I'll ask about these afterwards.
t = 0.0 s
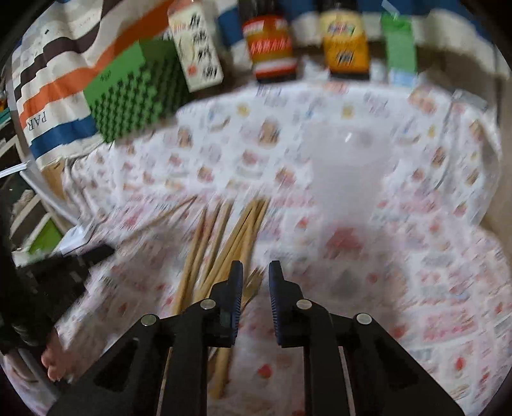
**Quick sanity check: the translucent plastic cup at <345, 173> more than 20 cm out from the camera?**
Nope.

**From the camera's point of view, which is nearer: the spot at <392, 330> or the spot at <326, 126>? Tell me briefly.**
Looks like the spot at <392, 330>.

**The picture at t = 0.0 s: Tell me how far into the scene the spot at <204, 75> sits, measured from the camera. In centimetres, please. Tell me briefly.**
That's 22.3 cm.

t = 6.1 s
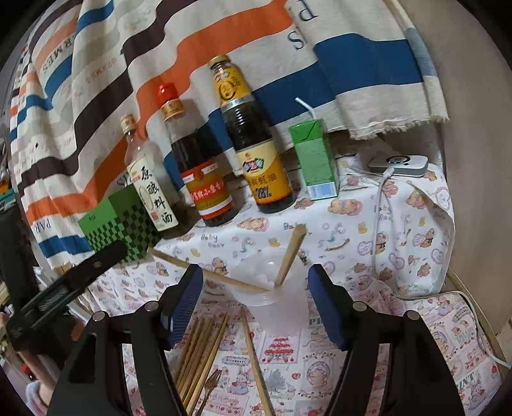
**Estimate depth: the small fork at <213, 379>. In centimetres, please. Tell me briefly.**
The camera is 19.6 cm from the small fork at <213, 379>.

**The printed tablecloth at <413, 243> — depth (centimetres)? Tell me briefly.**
That's 24.3 cm.

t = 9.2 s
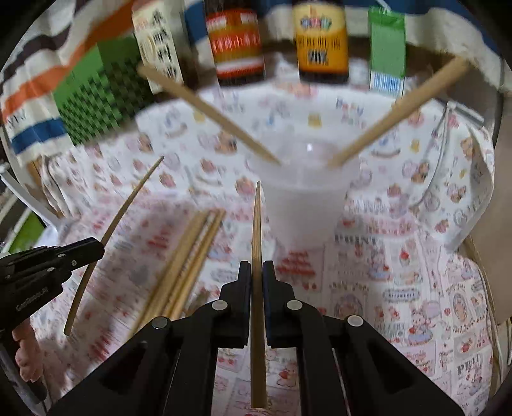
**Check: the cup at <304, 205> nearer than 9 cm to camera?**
Nope.

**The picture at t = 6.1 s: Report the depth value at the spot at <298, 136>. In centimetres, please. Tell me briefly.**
It's about 23.0 cm away.

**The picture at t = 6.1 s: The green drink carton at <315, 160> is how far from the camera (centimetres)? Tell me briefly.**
The camera is 23.6 cm from the green drink carton at <315, 160>.

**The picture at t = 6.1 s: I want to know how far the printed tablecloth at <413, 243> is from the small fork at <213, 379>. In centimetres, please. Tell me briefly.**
Roughly 36.7 cm in a straight line.

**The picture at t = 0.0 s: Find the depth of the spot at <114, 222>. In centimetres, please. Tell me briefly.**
The depth is 32.6 cm.

